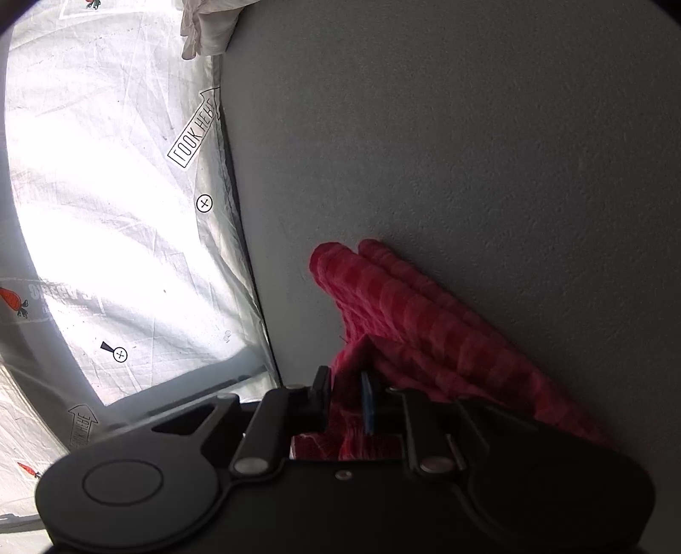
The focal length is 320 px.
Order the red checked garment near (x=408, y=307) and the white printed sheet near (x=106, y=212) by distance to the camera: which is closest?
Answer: The red checked garment.
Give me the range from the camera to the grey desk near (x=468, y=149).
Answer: ~96 millimeters.
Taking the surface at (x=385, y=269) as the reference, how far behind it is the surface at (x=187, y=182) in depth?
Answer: ~295 millimeters.
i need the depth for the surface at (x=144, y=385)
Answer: ~476 millimeters.
